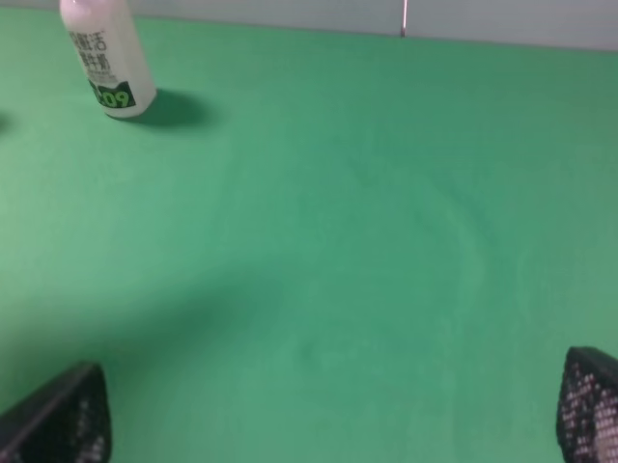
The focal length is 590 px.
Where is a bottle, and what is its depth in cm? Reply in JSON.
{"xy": [103, 58], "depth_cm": 53.1}
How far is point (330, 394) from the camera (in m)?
0.384
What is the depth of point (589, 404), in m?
0.115
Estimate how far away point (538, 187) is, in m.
0.498
